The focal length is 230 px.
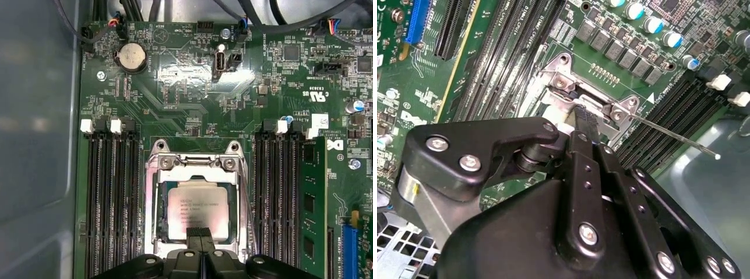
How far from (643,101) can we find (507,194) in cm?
14.3

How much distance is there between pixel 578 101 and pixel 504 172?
75 mm

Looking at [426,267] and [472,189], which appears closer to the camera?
[472,189]

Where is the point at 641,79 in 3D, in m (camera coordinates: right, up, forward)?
(0.053, 0.039, 0.153)

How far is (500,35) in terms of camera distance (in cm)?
13.9

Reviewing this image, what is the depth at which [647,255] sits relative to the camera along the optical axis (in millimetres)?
65

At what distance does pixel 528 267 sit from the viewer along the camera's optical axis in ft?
0.18

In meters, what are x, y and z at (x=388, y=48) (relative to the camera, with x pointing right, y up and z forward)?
(-0.093, 0.048, 0.122)

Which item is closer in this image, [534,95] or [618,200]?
[618,200]

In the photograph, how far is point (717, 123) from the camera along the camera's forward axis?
6.67 inches

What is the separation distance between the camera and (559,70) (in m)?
0.15

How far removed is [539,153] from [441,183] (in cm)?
4.9

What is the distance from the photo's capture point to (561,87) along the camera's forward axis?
0.15 m

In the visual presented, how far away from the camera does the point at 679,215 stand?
0.10m

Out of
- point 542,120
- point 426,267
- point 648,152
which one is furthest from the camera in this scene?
point 426,267

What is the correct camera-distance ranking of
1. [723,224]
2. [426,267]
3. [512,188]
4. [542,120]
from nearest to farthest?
[542,120] < [723,224] < [512,188] < [426,267]

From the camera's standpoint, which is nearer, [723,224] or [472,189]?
[472,189]

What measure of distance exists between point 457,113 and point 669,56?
0.15 meters

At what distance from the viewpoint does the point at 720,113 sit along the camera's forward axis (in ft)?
0.54

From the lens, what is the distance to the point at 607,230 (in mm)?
77

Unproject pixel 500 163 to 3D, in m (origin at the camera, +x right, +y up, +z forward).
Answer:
(-0.026, -0.011, 0.098)

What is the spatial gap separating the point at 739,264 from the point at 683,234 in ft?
0.19

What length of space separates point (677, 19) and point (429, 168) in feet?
0.48
